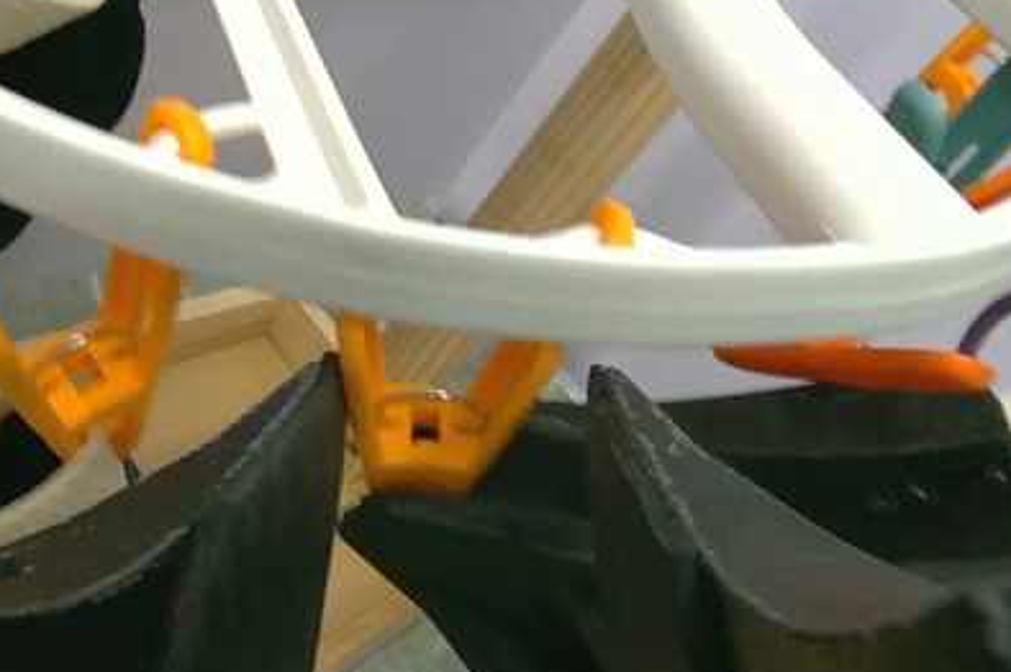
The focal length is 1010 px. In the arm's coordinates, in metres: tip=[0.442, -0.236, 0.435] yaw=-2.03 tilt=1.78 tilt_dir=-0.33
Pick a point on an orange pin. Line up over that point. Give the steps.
Orange pin: pixel (432, 445)
Spot straight below the gripper: (419, 440)
Gap right in the picture ≈ 0.002 m
Gap up in the picture ≈ 0.000 m
Picture right, in the arm's axes = (cos(yaw), sin(yaw)) = (cos(-2.03), sin(-2.03)) = (-0.443, -0.896)
Picture up, in the arm's axes = (-sin(yaw), cos(yaw)) = (0.896, -0.443)
Move = gap right * picture right + gap up * picture up = 0.002 * (-0.443, -0.896) + 0.000 * (0.896, -0.443) = (-0.001, -0.002) m
Goal = tip + move = (0.442, -0.236) + (-0.001, -0.002) = (0.441, -0.238) m
Length of the move = sqrt((-0.001)^2 + (-0.002)^2) = 0.002 m
Lined up before moving (within 0.02 m)? 0.002 < 0.02, so yes
